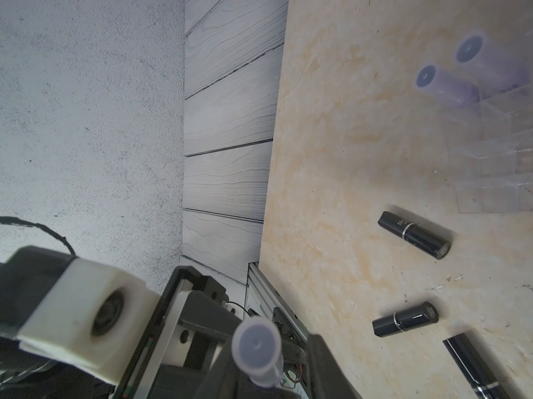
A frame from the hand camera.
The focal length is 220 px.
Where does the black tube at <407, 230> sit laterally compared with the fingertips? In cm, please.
14.5 centimeters right.

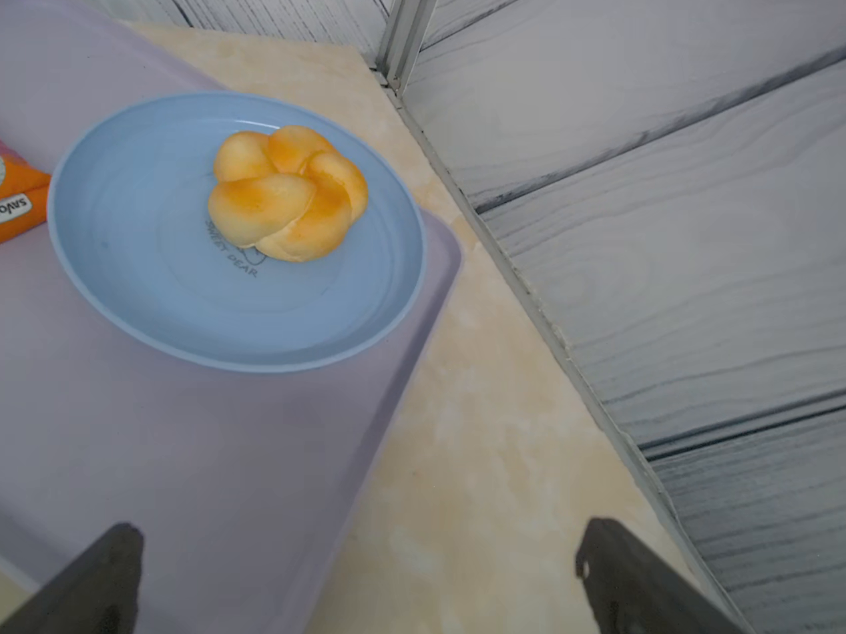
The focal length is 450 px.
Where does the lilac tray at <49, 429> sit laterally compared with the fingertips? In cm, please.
11.9 centimeters left.

